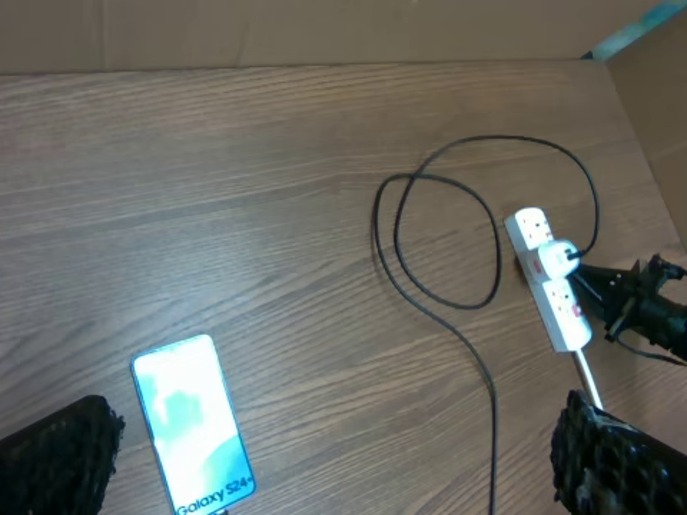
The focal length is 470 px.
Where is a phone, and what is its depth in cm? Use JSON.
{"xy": [205, 467], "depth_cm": 43.1}
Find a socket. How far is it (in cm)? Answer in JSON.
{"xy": [564, 321], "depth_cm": 64.7}
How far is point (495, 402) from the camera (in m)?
0.597
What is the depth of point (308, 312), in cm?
52.1
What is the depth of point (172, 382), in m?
0.438
